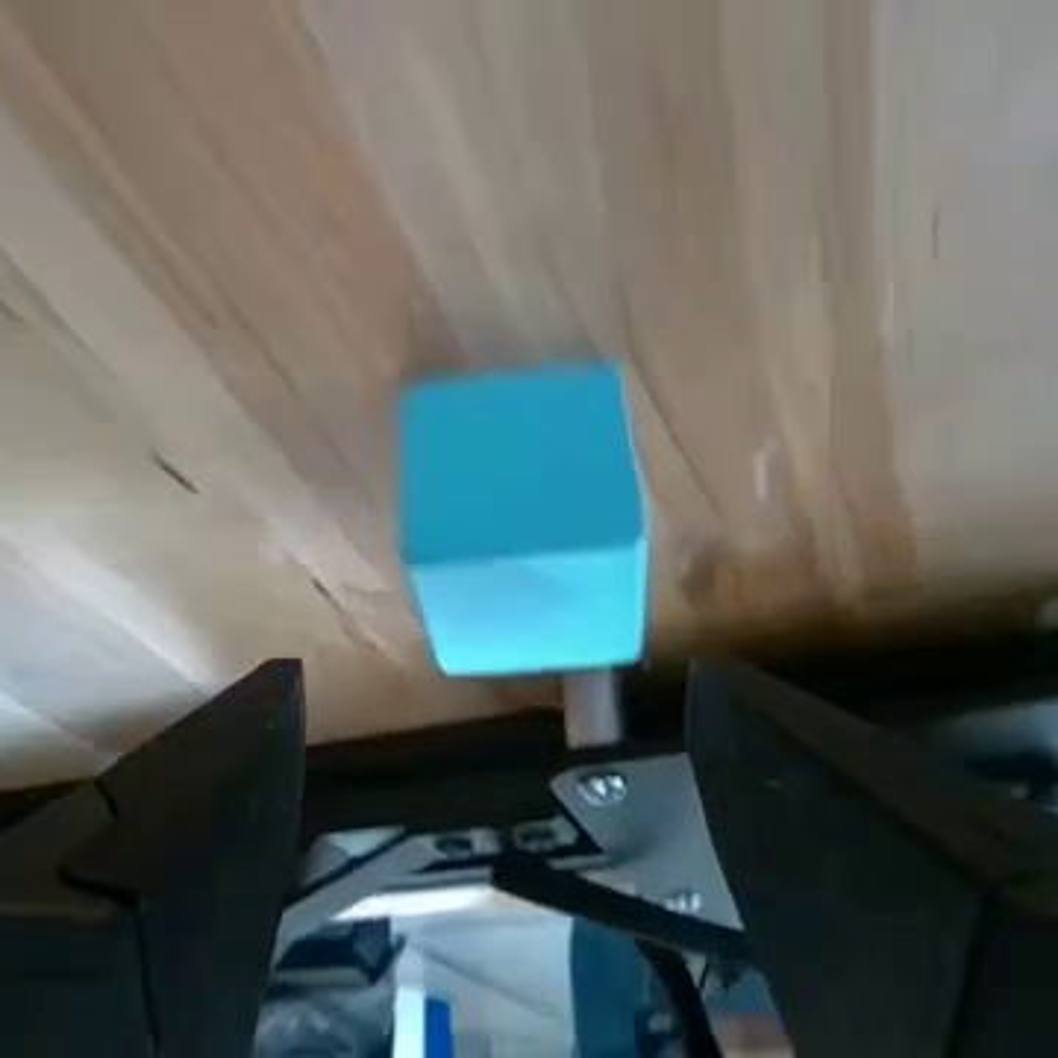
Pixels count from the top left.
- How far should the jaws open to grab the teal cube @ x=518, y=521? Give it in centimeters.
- 2.9 centimeters
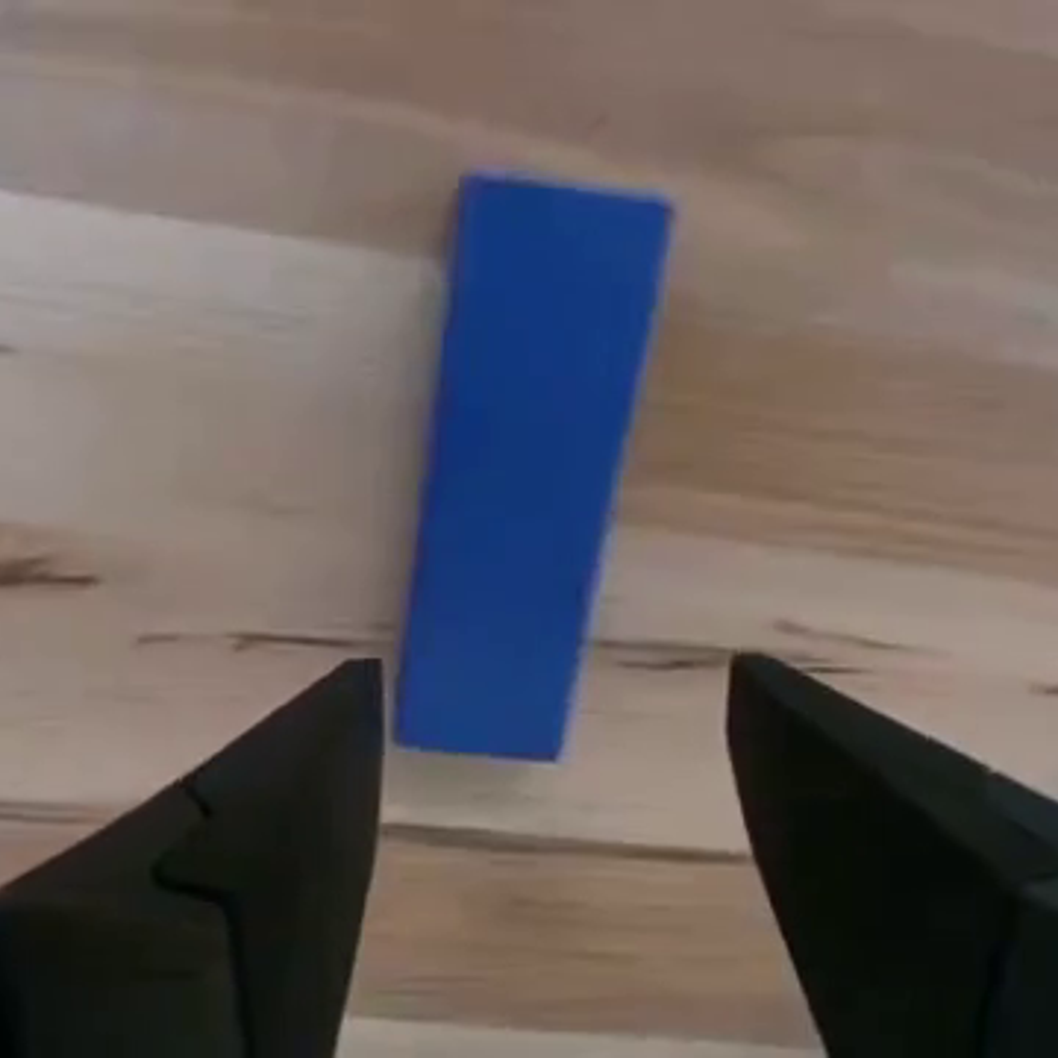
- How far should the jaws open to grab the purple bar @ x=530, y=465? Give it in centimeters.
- 2.6 centimeters
